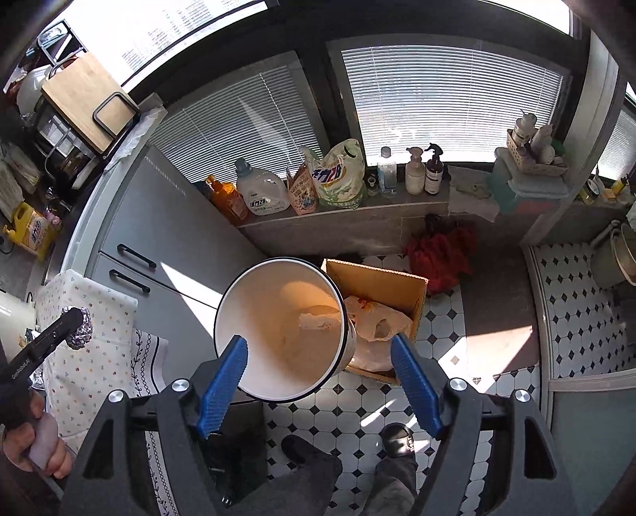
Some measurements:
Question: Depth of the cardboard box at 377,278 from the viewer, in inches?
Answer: That's 26.4 in.

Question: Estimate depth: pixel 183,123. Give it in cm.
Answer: I'd estimate 57.4 cm.

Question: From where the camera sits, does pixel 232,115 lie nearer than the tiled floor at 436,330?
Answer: Yes.

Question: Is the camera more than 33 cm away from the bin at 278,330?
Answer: Yes.

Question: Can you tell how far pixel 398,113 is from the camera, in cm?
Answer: That's 56.0 cm.

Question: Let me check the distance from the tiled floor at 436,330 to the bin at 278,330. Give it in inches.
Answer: Best guess: 27.2 in.

